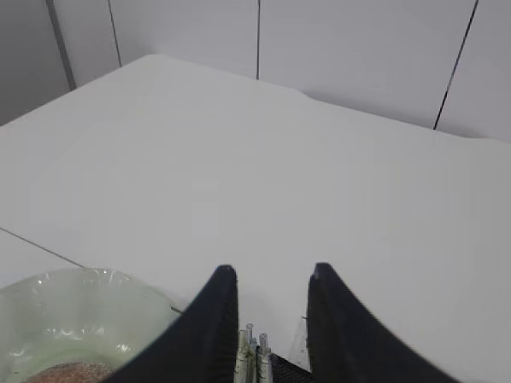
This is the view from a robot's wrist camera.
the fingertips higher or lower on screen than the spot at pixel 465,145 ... lower
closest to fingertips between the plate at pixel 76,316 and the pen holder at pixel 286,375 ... pen holder
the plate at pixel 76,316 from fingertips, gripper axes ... 20.0 cm to the left, then 23.3 cm down, then 25.5 cm forward
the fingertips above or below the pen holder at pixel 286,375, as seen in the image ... above
